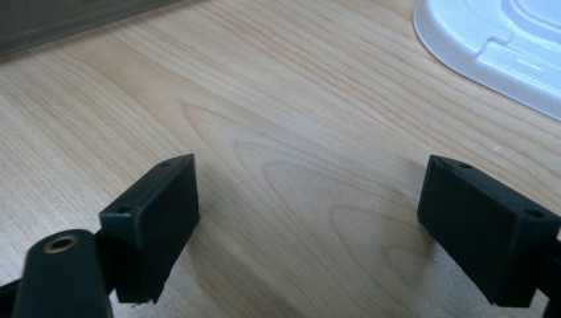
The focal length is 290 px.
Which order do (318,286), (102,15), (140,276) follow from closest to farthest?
1. (140,276)
2. (318,286)
3. (102,15)

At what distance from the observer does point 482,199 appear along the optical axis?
6.6 centimetres

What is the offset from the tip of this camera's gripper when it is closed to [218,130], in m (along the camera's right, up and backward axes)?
(-0.034, 0.020, -0.005)

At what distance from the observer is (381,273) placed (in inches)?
3.60

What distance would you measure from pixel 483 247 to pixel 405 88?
3.21 inches

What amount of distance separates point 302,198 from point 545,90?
109 millimetres

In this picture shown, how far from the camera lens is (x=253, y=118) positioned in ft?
0.40

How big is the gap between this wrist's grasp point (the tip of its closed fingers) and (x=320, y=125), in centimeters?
2.5

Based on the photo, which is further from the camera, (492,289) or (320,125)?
(320,125)

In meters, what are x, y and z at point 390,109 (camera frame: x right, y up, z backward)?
(0.048, 0.022, -0.122)

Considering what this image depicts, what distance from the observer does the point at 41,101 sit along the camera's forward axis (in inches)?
4.95

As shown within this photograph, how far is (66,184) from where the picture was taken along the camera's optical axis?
4.21 inches

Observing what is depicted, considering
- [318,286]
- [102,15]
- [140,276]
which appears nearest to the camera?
[140,276]

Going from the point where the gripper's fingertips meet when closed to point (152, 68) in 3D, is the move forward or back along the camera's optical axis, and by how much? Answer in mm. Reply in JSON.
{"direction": "forward", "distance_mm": 22}

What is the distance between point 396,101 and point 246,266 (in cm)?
9.1

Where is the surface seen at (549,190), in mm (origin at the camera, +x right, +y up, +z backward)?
(99, -11, -105)

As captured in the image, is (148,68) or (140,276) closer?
(140,276)

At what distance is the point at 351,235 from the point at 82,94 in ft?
0.42

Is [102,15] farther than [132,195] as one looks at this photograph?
Yes

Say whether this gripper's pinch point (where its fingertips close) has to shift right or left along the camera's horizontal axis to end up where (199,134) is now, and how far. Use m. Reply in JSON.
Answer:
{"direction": "left", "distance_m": 0.042}

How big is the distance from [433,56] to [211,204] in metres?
0.12

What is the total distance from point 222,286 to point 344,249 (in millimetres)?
41

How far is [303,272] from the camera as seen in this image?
0.302 ft

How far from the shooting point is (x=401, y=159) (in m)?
0.11

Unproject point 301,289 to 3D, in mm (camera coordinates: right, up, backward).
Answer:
(7, -41, -90)

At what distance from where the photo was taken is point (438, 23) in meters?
0.13

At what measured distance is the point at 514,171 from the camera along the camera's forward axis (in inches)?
4.26
